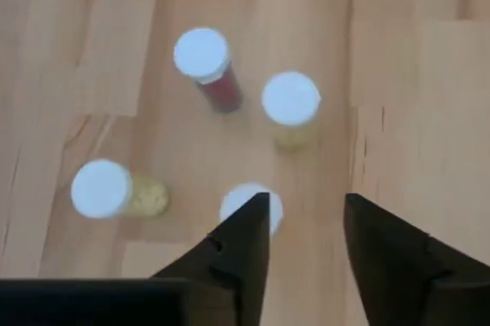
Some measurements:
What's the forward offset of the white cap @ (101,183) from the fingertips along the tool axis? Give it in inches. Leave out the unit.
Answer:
1.8
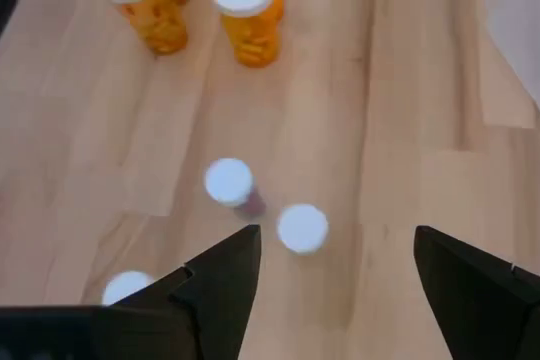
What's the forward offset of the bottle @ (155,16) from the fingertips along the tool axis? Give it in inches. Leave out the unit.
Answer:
7.1
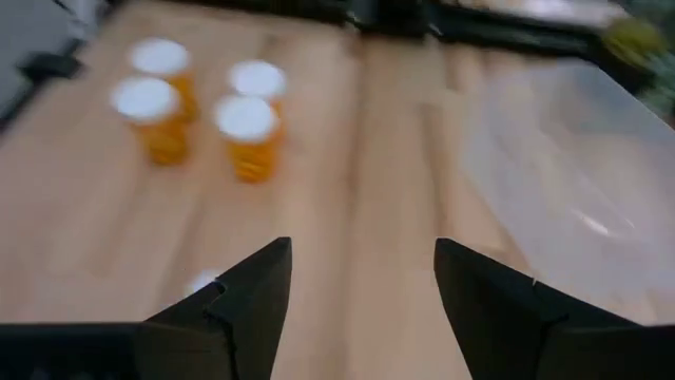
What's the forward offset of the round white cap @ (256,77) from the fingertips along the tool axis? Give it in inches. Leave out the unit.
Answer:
8.4
